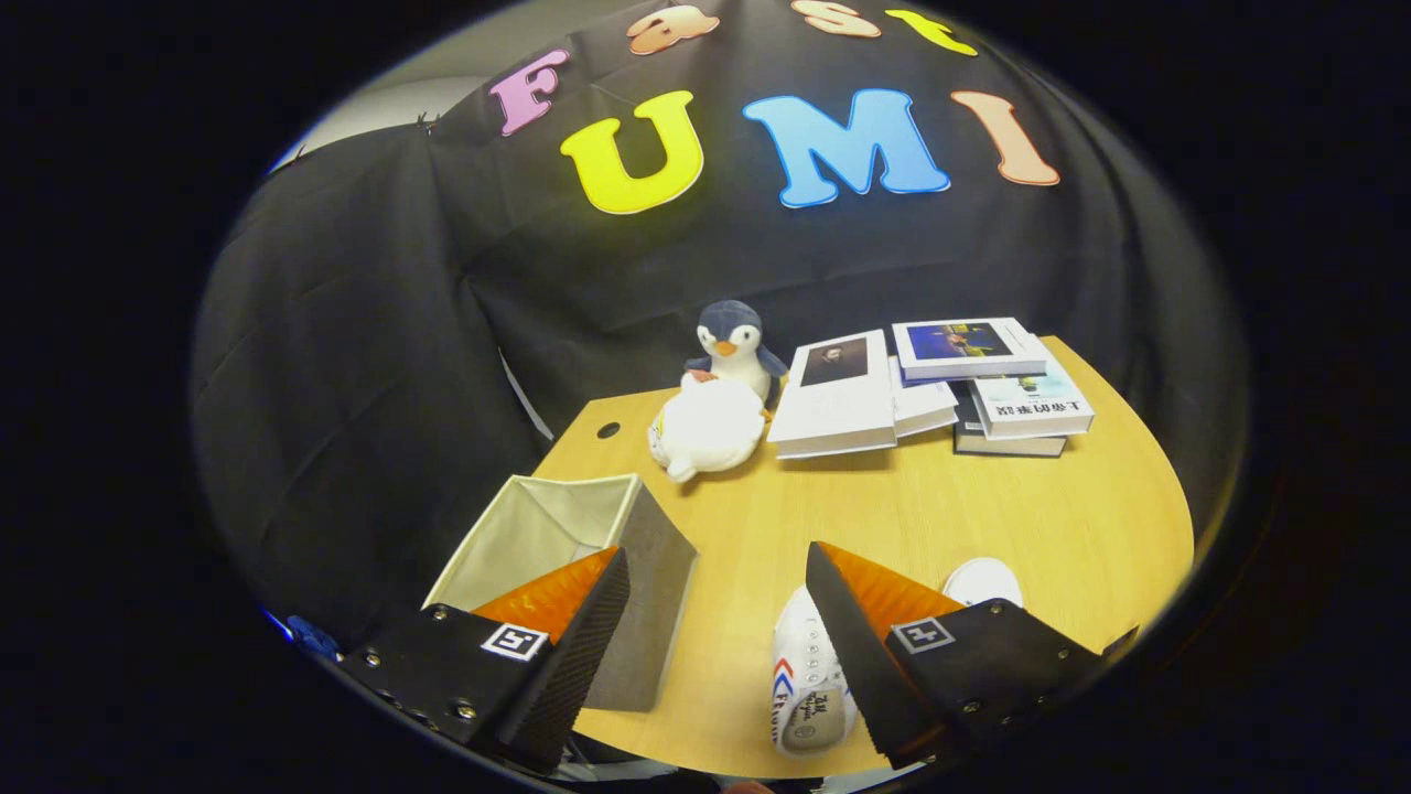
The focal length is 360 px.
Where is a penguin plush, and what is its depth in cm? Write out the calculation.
Location: (736, 360)
Edges: (698, 338), (782, 362)
Apparent span = √((782 - 698)² + (362 - 338)²) = 87 px
True span ≈ 14.5 cm
Distance from the camera = focal length · true span / apparent span = 360 · 14.5 / 87 = 60.0 cm
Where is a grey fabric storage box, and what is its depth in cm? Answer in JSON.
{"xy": [551, 519], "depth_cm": 42.7}
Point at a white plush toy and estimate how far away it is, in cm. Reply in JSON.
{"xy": [708, 426], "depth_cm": 50.5}
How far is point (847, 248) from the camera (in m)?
0.617
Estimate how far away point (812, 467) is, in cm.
49.1
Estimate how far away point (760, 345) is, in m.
0.599
